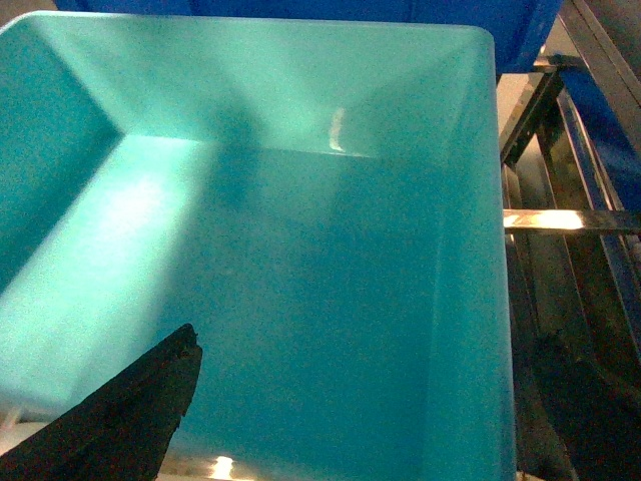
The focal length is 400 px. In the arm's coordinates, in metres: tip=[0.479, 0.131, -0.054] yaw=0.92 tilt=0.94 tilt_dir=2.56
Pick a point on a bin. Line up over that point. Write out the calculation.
Bin: at (300, 229)
Where the gripper would land: (372, 384)
Gap right in the image ≈ -0.050 m
Gap up in the image ≈ 0.108 m
Image right, in the arm's axes = (cos(yaw), sin(yaw)) = (cos(0.92), sin(0.92)) = (0.606, 0.796)
Image up, in the arm's axes = (-sin(yaw), cos(yaw)) = (-0.796, 0.606)
Move = gap right × image right + gap up × image up = -0.050 × (0.606, 0.796) + 0.108 × (-0.796, 0.606) = (-0.116, 0.026) m
Goal = tip + move = (0.479, 0.131) + (-0.116, 0.026) = (0.363, 0.157) m
Distance to move = √((-0.116)² + 0.026²) = 0.119 m
Lined up already (within 0.02 m)? 0.119 ≥ 0.02, so no
